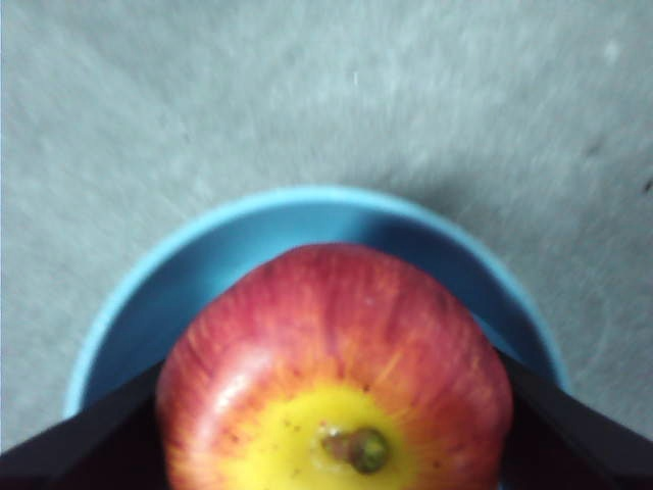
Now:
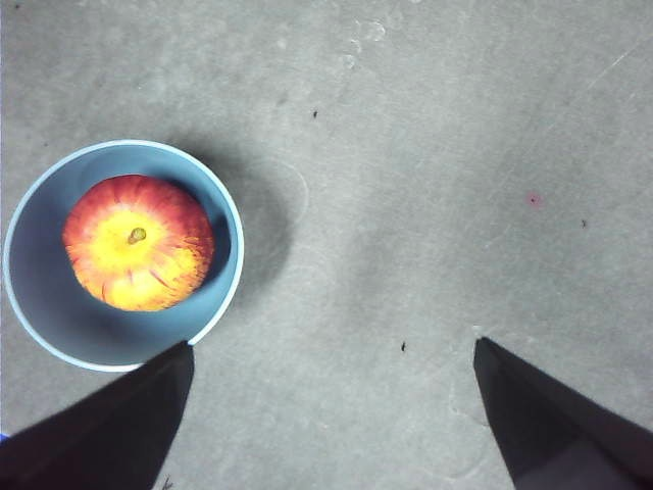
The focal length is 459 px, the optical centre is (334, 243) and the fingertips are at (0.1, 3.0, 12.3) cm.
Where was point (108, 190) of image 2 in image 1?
[303, 292]
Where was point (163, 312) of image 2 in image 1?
out of view
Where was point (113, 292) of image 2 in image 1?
out of view
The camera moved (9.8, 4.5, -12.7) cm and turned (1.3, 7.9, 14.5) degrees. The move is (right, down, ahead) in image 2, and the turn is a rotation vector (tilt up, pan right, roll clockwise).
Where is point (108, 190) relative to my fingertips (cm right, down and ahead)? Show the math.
Same point in image 1: (303, 292)
Lens distortion: small
With the camera's turn undone = (303, 292) rotated by (-1.3, -7.9, -14.5) degrees = (254, 318)
Shift in x = 254 − 108 = 146 px
Pixels from centre = 254 − 334 = -80 px
Depth = (focal length × move right − pixels from centre × move ahead) ÷ shift = (459 × 9.8 − (-80) × (-12.7)) ÷ 146 = (4498.2 − 1016) ÷ 146 = 3482.2 ÷ 146 = 23.9 cm
Right of the camera = (x − centre x) × depth ÷ focal length = (108 − 334) × 23.9 ÷ 459 = -11.8 cm
Down from the camera = (y − centre y) × depth ÷ focal length = (190 − 243) × 23.9 ÷ 459 = -2.8 cm
From the fingertips = (right, down, depth) − fingertips = (-11.8, -2.8, 23.9) − (0.1, 3.0, 12.3) = (-11.9, -5.8, 11.6) cm
Between the fingers? no
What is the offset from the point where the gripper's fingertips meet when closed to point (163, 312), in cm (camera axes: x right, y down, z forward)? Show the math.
Same point in image 1: out of view, so can't triangulate
Depth by eye ≈ 27.3 cm
Right of the camera = (x − centre x) × depth ÷ focal length = (163 − 334) × 27.3 ÷ 459 = -10.2 cm
Down from the camera = (y − centre y) × depth ÷ focal length = (312 − 243) × 27.3 ÷ 459 = 4.1 cm
From the fingertips = (right, down, depth) − fingertips = (-10.2, 4.1, 27.3) − (0.1, 3.0, 12.3) = (-10.3, 1.1, 15.0) cm
Between the fingers? no
